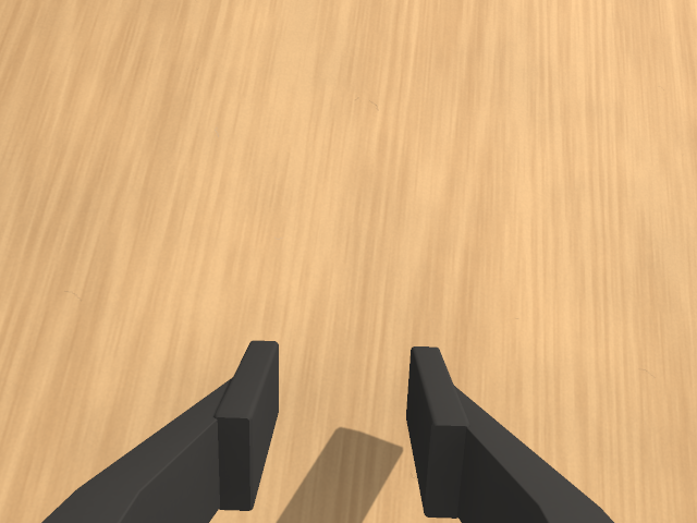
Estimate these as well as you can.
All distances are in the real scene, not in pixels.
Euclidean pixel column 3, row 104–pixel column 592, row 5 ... 7.8 in
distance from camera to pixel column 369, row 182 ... 6.0 in
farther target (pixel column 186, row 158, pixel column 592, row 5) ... pixel column 592, row 5
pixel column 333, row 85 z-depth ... 6.3 in
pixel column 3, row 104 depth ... 5.7 in
